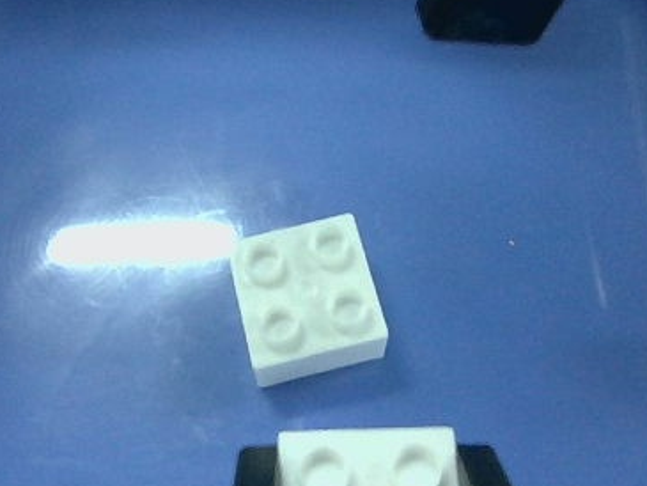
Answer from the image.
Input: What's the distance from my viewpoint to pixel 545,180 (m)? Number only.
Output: 0.227
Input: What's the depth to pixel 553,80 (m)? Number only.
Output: 0.239
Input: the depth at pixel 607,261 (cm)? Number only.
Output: 21.8
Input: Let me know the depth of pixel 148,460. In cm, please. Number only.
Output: 20.0
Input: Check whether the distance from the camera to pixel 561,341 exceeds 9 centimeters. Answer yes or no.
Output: Yes
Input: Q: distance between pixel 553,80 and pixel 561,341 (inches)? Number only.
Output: 3.1
